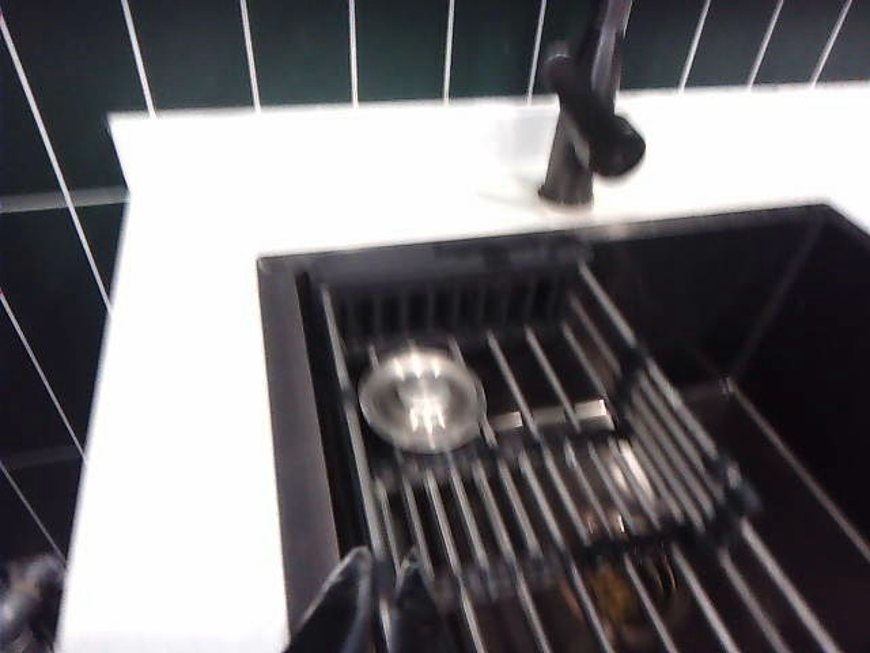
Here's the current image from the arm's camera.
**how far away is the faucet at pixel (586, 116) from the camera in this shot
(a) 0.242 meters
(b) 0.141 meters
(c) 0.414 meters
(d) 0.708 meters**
c

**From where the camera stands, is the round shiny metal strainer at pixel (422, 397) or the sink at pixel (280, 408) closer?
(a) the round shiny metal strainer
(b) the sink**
b

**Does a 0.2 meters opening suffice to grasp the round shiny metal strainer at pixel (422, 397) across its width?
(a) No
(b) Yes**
b

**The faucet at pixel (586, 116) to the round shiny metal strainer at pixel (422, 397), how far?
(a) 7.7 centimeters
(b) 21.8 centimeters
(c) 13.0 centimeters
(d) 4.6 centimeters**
b

